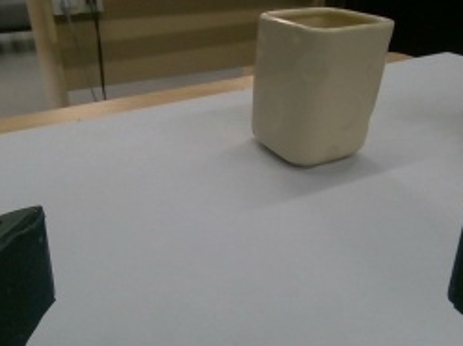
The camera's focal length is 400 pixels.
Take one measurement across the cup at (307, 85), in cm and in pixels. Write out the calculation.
Physical size ≈ 9.4 cm
Endpoints: (255, 81), (376, 91)
Size in pixels = sqrt((376 - 255)^2 + (91 - 81)^2) = 121 px
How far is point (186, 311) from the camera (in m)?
0.212
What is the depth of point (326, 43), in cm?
27.1
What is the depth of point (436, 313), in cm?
20.9
